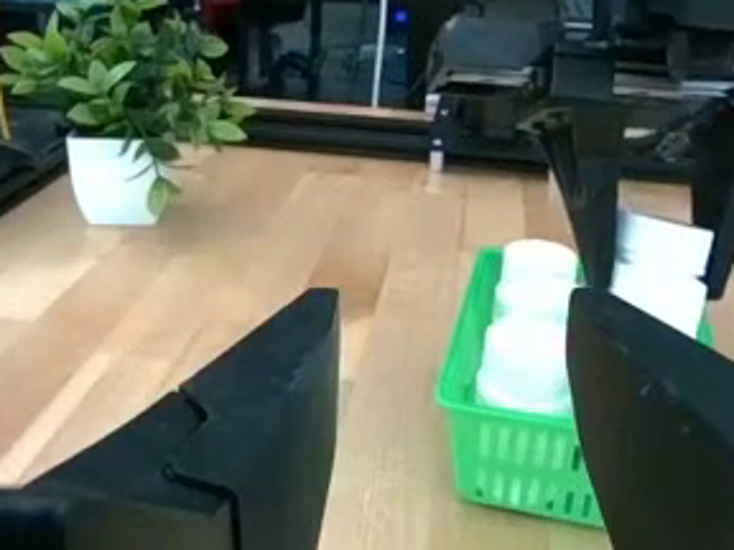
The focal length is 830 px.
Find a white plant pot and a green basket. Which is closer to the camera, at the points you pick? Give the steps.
White plant pot: at (113, 176), depth ≈ 57.9 cm
Green basket: at (516, 451), depth ≈ 32.5 cm
Depths: 32.5 < 57.9
Closer: green basket
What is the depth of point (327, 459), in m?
0.093
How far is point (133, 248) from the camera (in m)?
0.575
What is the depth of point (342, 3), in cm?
115.3
